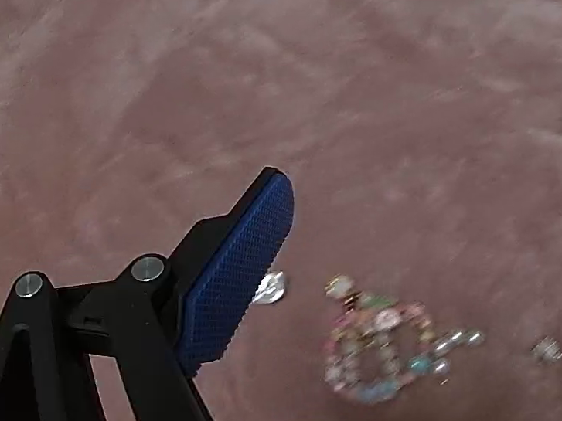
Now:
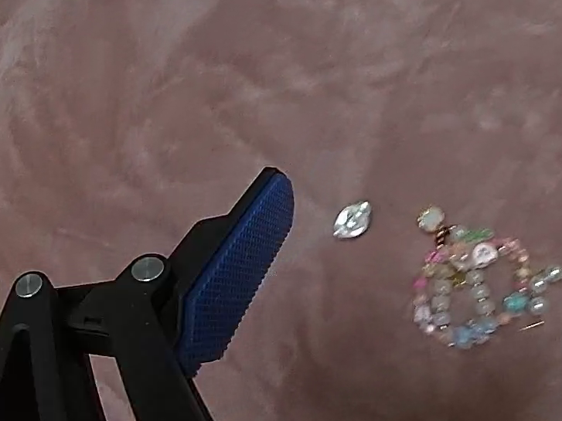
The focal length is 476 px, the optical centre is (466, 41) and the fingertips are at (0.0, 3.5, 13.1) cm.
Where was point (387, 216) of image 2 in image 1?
[301, 284]
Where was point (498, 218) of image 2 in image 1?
[403, 286]
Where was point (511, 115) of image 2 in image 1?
[417, 186]
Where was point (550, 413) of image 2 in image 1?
out of view
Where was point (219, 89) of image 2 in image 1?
[153, 167]
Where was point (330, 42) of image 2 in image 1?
[249, 119]
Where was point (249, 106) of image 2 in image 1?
[178, 184]
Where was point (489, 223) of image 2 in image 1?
[394, 290]
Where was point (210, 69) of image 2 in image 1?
[145, 147]
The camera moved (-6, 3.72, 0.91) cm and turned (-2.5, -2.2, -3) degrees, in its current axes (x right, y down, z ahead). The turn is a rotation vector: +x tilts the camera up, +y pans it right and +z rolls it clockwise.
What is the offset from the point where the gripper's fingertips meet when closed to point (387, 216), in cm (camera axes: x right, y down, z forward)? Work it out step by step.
Match in image 1: (301, 284)
Lens distortion: too large to triangulate
Estimated depth ≈ 28.0 cm
Right of the camera ≈ -4.9 cm
Down from the camera ≈ 10.9 cm
Offset = (right, down, depth) - fingertips = (-4.9, 10.9, 28.0) - (0.0, 3.5, 13.1) = (-4.9, 7.4, 14.9) cm
Between the fingers? no
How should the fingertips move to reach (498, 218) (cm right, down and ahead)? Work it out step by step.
Match in image 1: (403, 286)
Lens distortion: too large to triangulate
Estimated depth ≈ 28.5 cm
Right of the camera ≈ 2.0 cm
Down from the camera ≈ 11.2 cm
Offset = (right, down, depth) - fingertips = (2.0, 11.2, 28.5) - (0.0, 3.5, 13.1) = (2.0, 7.7, 15.4) cm
Between the fingers? no
